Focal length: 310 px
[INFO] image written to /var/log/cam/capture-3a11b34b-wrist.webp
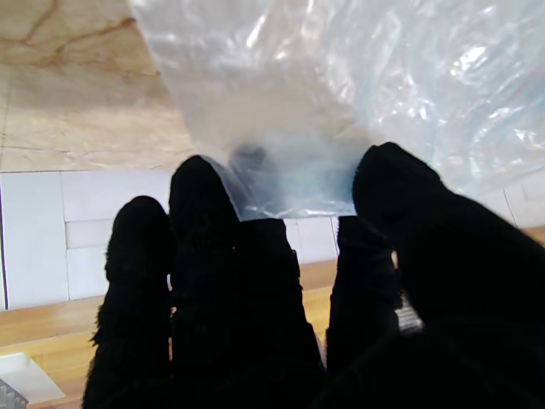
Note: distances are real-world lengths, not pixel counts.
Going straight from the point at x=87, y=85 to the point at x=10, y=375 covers 11 in.
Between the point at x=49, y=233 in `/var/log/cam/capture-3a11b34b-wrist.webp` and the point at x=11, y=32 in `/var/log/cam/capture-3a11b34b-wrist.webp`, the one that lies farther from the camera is the point at x=49, y=233 in `/var/log/cam/capture-3a11b34b-wrist.webp`.
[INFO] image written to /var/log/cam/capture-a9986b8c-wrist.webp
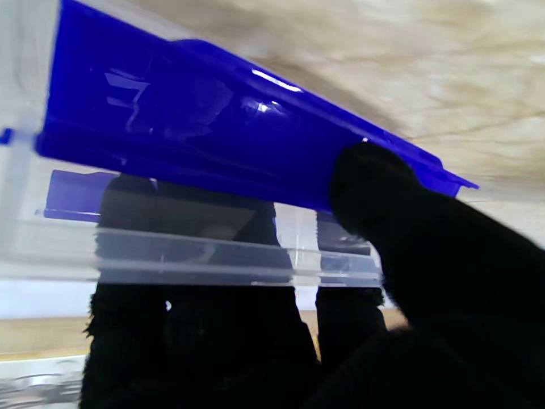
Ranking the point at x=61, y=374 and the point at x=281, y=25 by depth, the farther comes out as the point at x=61, y=374.
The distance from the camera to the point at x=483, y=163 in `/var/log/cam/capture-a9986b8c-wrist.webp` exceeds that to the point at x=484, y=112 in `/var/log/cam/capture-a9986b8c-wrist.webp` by 2 in.
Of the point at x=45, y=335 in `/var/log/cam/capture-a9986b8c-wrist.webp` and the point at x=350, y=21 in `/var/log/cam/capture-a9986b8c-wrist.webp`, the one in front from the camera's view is the point at x=350, y=21 in `/var/log/cam/capture-a9986b8c-wrist.webp`.
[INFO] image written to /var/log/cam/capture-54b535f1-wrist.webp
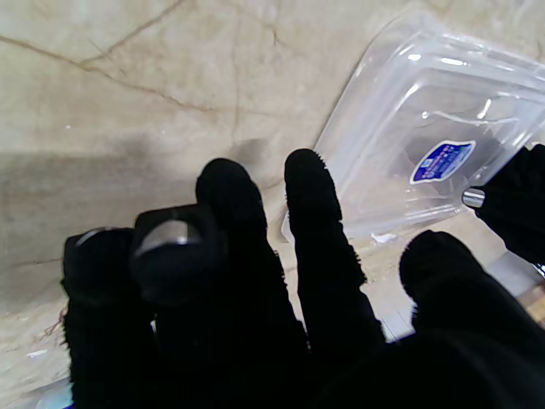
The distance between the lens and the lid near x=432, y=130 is 8 in.
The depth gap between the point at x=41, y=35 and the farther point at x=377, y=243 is 9 in.
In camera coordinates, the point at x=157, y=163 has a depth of 5 in.
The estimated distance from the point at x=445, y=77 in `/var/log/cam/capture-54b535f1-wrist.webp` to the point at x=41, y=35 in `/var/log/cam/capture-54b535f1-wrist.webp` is 7 in.
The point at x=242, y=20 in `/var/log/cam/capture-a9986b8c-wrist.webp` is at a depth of 4 in.
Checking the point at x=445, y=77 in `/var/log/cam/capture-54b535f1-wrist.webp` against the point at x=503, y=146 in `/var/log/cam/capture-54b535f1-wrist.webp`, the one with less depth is the point at x=445, y=77 in `/var/log/cam/capture-54b535f1-wrist.webp`.
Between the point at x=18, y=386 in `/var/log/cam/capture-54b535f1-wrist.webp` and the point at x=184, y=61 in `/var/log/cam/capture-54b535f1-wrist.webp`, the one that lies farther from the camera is the point at x=18, y=386 in `/var/log/cam/capture-54b535f1-wrist.webp`.
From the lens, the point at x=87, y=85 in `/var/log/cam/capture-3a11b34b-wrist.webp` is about 6 in away.
